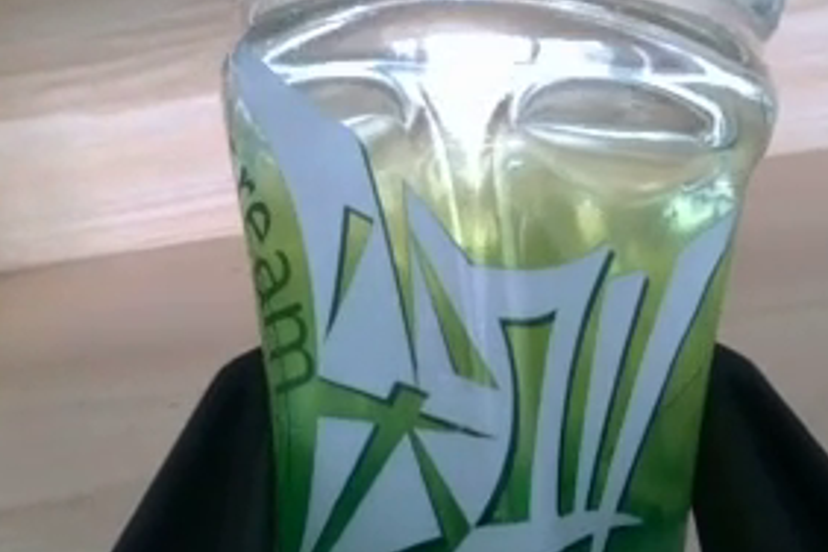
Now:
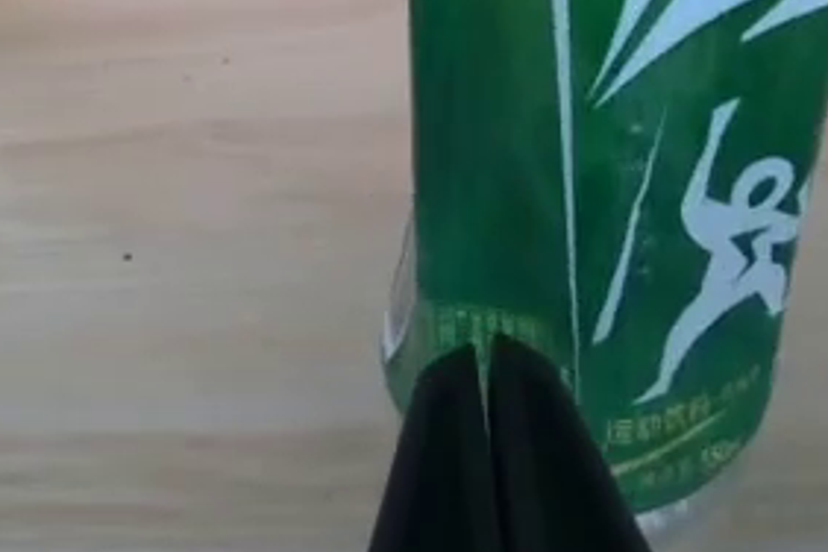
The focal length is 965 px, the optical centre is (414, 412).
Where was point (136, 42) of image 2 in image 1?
[84, 383]
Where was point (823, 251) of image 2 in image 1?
out of view
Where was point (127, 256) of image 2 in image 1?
out of view
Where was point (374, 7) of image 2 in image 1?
hidden
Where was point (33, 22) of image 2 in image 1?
out of view
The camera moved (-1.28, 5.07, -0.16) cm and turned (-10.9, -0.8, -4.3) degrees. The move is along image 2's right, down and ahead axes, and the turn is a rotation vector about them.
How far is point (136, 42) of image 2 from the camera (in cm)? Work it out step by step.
Match in image 1: (84, 383)
Lens distortion: small
With the camera's turn undone = (84, 383) rotated by (10.9, 0.8, 4.3) degrees = (101, 172)
Disparity in y = 172 - 42 = 130 px
Pixels from centre = 172 - 412 = -240 px
Depth = (focal length * move down - pixels from centre * move ahead) / disparity = (965 * 5.07 - (-240) * (-0.16)) / 130 = (4892.55 - 38.4) / 130 = 4854.15 / 130 = 37.3 cm
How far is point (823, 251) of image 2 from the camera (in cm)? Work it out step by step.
Match in image 1: out of view, so can't triangulate
Depth by eye ≈ 23.3 cm
